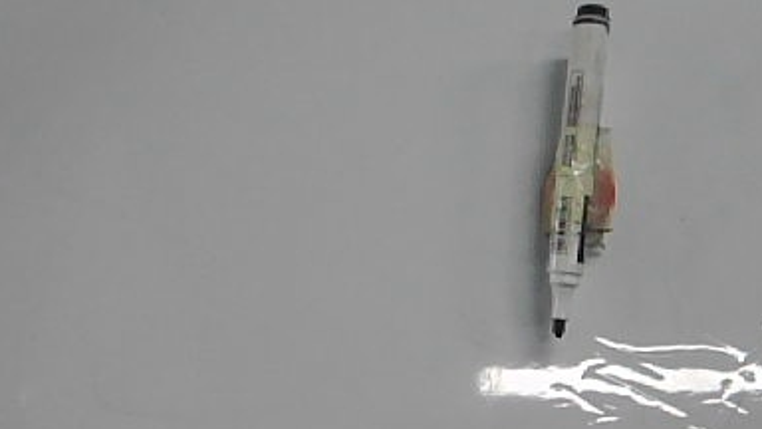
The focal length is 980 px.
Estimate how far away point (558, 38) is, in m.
0.424
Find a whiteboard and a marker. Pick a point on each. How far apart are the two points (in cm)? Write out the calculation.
Whiteboard: at (183, 300), depth ~ 40.6 cm
Marker: at (570, 183), depth ~ 39.3 cm
Offset in the image plane ~ 16.6 cm
Depth offset = 40.6 - 39.3 = 1.3 cm
Total distance = sqrt(offset in the image plane**2 + depth offset**2) = sqrt(16.6**2 + 1.3**2) = 16.7 cm
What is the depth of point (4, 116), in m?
0.413
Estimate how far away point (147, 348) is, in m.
0.403
